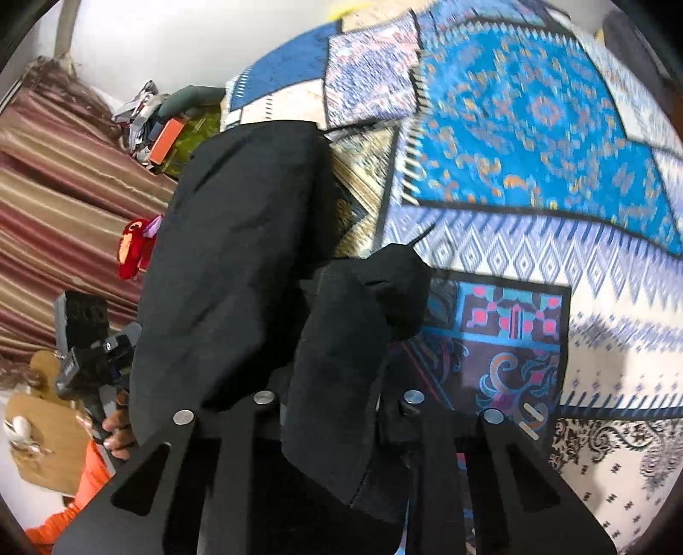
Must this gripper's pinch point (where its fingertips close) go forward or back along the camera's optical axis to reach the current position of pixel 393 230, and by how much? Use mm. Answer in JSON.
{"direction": "forward", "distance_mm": 35}

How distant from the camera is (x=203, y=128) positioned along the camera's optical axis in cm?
120.7

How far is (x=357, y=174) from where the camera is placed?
188mm

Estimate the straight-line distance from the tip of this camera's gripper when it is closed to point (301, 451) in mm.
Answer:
67

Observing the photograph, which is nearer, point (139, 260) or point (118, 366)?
point (118, 366)

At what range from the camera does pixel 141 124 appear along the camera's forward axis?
1056 mm

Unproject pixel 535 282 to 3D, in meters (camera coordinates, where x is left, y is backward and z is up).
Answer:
(-0.116, -0.117, 0.001)

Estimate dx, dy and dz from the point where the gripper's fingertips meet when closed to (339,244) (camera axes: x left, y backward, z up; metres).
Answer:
(-0.002, -0.052, 0.064)

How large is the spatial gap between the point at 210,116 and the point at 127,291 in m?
1.235

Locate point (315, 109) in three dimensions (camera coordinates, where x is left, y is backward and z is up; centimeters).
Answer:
(2.9, -33.4, 26.5)

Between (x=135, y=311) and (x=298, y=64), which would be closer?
(x=298, y=64)

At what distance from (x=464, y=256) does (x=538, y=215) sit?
0.058 meters

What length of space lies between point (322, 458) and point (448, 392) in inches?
3.48

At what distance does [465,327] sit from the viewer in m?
0.131

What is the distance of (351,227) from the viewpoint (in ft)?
0.587

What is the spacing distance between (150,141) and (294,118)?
4.428 ft

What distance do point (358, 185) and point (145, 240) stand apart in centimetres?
116.8

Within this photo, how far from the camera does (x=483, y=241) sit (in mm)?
138

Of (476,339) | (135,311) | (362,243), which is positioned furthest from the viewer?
(135,311)

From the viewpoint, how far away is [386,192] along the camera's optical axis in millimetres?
173

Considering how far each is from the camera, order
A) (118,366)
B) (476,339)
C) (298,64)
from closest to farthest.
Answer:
1. (476,339)
2. (118,366)
3. (298,64)

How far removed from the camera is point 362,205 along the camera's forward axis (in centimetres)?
17.9

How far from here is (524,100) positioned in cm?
14.5

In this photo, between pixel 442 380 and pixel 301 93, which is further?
pixel 301 93

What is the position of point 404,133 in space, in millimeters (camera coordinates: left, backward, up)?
(-56, -177, 119)

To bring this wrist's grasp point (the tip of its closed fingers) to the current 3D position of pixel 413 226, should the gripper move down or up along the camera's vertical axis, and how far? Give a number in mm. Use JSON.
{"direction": "up", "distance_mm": 73}

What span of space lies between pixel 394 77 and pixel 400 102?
6.0 centimetres
